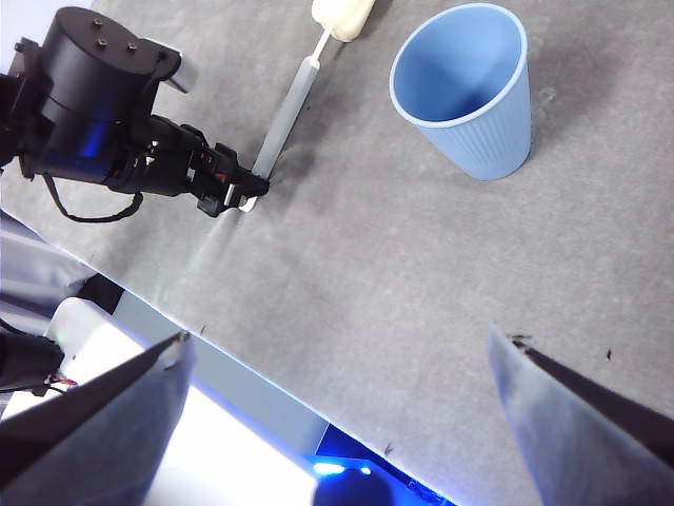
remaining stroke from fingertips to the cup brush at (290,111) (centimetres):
38.0
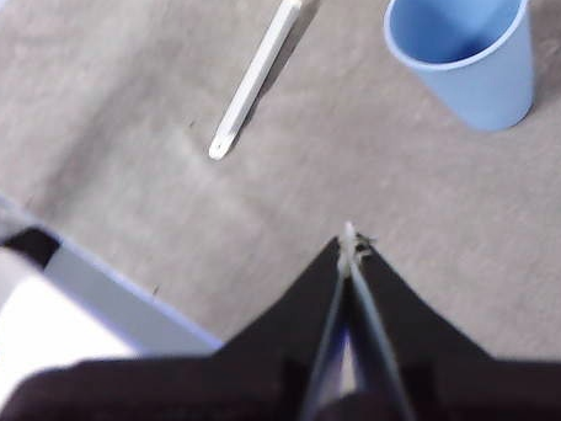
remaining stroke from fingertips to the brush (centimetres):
39.8
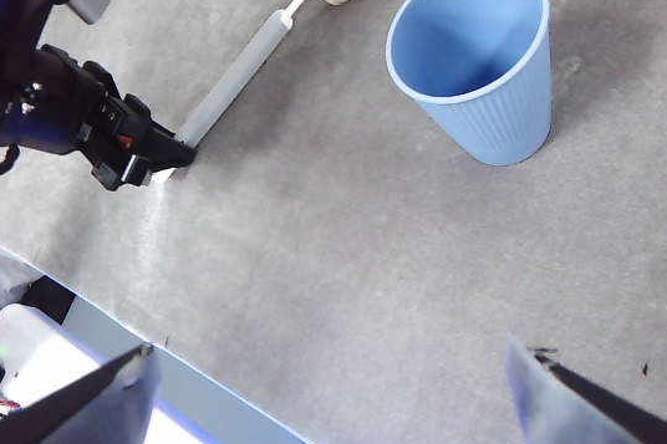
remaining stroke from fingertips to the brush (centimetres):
41.3
